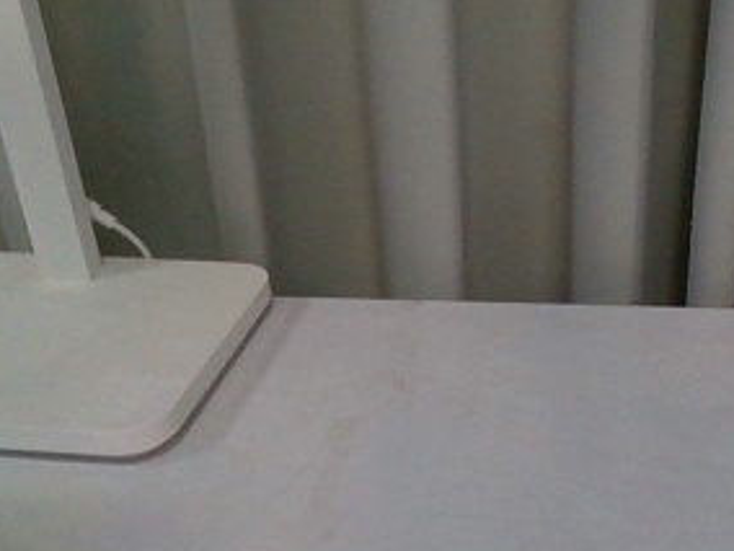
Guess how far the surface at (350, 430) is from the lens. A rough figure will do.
440 millimeters

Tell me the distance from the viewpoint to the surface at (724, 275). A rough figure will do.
537 millimeters

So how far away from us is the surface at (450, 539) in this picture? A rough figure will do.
369 millimeters

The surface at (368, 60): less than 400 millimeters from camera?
no

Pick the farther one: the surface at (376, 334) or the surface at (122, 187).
the surface at (122, 187)

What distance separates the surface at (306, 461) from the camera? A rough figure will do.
422 millimeters

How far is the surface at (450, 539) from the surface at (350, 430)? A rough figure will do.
85 millimeters

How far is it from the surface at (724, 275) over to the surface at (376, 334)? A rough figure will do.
190 millimeters

